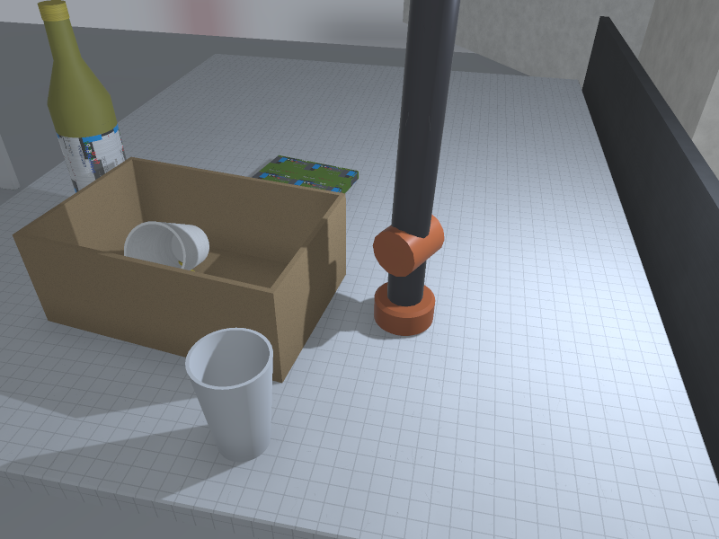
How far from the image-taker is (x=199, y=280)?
543mm

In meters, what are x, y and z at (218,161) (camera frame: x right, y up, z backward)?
(-0.250, 0.193, -1.011)

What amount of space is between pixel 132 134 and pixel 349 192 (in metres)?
0.480

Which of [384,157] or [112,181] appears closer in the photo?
[112,181]

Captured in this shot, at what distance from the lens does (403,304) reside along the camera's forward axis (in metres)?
0.639

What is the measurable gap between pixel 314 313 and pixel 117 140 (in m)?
0.369

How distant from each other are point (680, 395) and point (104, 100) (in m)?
0.754

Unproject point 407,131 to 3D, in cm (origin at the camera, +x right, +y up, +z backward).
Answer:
(4.4, 12.6, -52.0)

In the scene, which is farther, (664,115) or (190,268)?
(664,115)

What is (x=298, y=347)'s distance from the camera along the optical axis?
0.620 m

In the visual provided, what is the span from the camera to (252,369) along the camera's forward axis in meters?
0.517

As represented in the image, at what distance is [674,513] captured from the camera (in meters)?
0.480

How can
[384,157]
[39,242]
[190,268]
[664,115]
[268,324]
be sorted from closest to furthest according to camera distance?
[268,324]
[39,242]
[190,268]
[664,115]
[384,157]

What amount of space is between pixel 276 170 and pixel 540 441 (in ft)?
2.017

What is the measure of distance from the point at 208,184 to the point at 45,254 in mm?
210

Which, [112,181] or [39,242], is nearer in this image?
[39,242]

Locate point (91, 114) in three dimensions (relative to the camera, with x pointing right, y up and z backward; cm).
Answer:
(-33.7, 19.5, -71.3)

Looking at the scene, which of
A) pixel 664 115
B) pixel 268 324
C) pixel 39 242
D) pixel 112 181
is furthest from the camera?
pixel 664 115

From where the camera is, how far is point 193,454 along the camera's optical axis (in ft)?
1.711

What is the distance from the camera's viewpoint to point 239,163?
1.006m

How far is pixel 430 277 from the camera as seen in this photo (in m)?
0.743

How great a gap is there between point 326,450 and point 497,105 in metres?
0.957

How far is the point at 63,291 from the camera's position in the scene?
623mm
